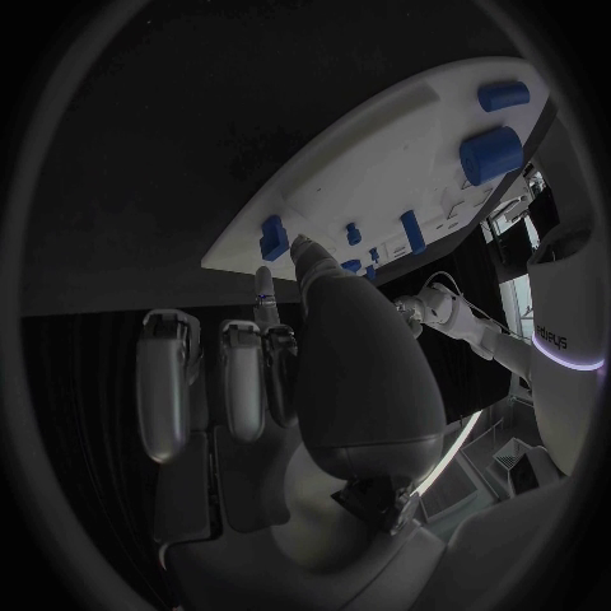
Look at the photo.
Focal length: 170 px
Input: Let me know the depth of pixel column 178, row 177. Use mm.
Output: 75 mm.
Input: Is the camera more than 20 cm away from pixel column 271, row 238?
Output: No.
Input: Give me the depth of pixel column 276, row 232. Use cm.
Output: 12.5 cm.
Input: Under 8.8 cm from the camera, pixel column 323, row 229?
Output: No.
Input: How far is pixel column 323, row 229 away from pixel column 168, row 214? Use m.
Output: 0.126 m.
